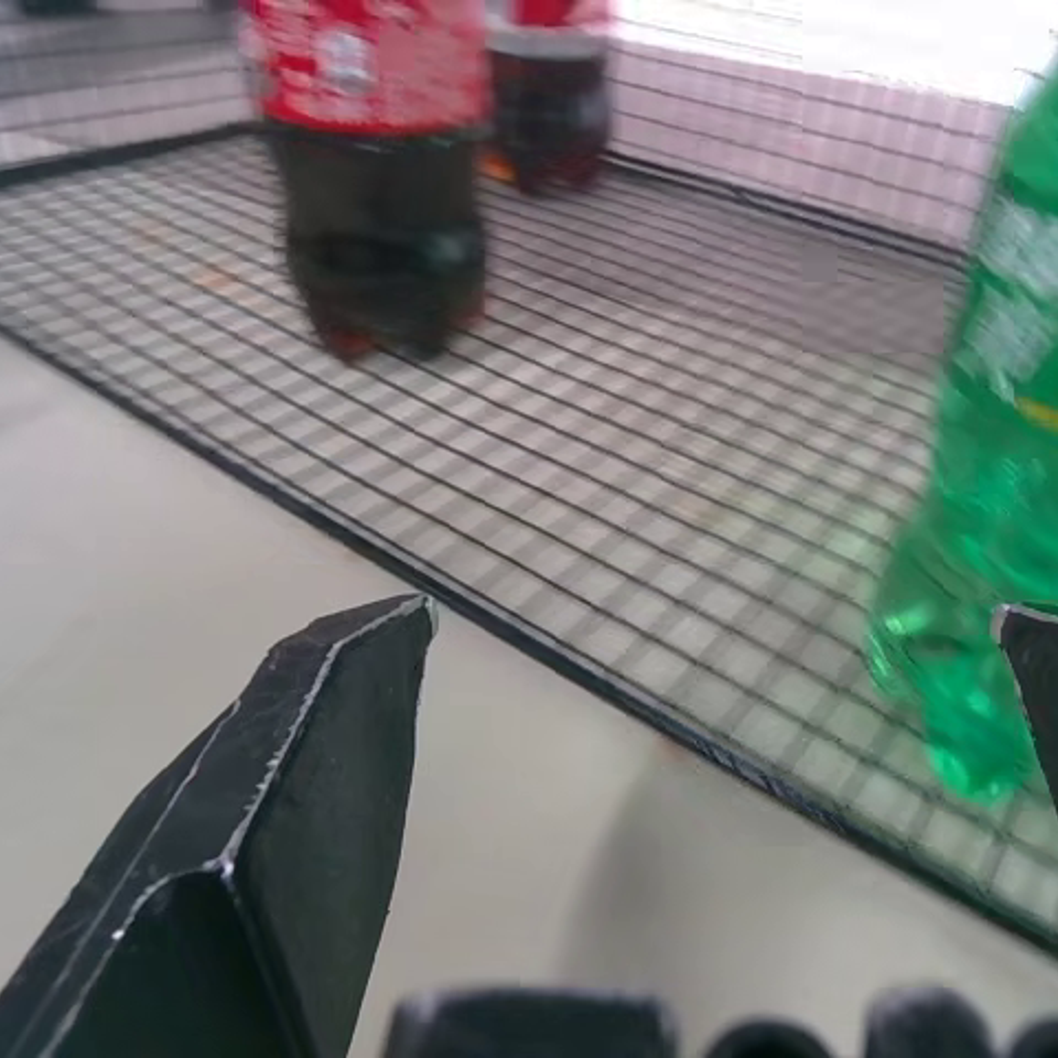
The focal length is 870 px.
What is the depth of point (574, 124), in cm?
36.8
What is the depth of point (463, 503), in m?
0.222
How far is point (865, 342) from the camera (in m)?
0.309
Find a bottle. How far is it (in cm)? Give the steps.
Location: (375, 89)
Edge pixels: (281, 180), (474, 180)
Size in the image = 474 - 281 = 193 px
Actual size: about 5.1 cm
Depth = focal length * actual size / size in the image = 870 * 5.1 / 193 = 23.0 cm
